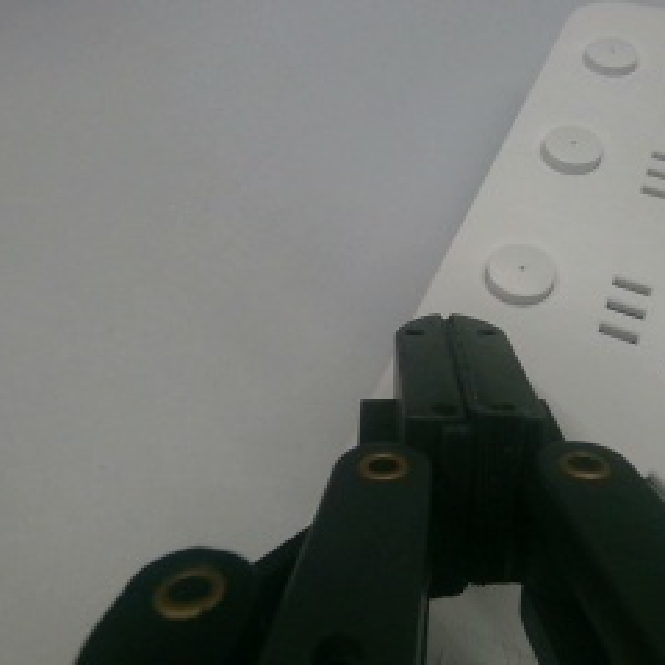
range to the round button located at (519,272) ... 0.130 m
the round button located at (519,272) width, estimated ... 0.015 m
